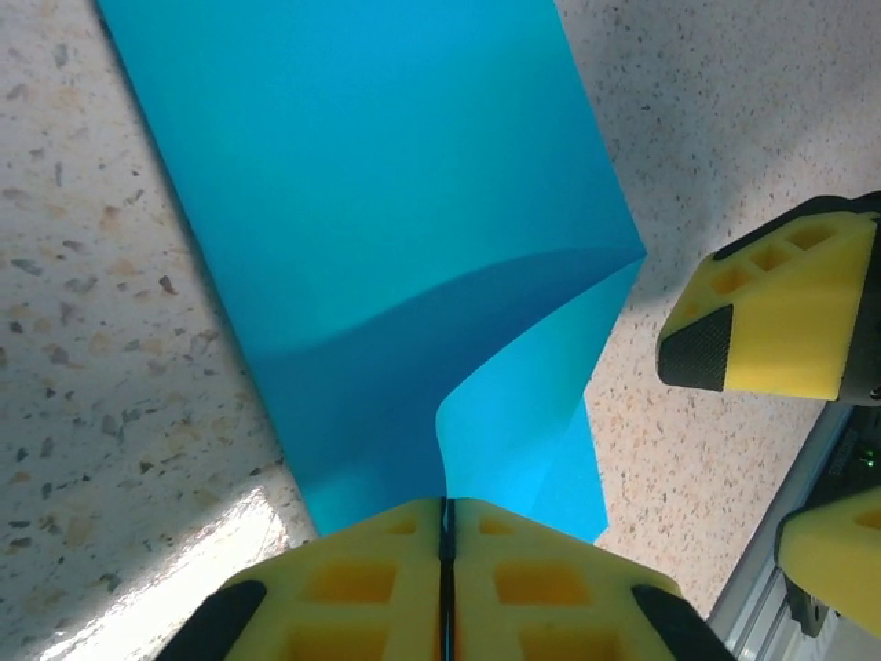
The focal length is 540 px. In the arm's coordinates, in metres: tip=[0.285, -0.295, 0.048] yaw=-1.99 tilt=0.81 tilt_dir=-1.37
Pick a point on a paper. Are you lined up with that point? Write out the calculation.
Paper: at (390, 168)
Spot straight below the gripper: (352, 481)
Error right in the image ≈ 0.009 m
Error up in the image ≈ 0.069 m
Image right, in the arm's axes = (cos(yaw), sin(yaw)) = (cos(-1.99), sin(-1.99)) = (-0.407, -0.913)
Image up, in the arm's axes = (-sin(yaw), cos(yaw)) = (0.913, -0.407)
Move = error right × image right + error up × image up = 0.009 × (-0.407, -0.913) + 0.069 × (0.913, -0.407) = (0.059, -0.036) m
Goal = tip + move = (0.285, -0.295) + (0.059, -0.036) = (0.344, -0.331) m
Distance to move = √(0.059² + (-0.036)²) = 0.069 m
Lined up (within 0.02 m)? 0.069 ≥ 0.02, so no
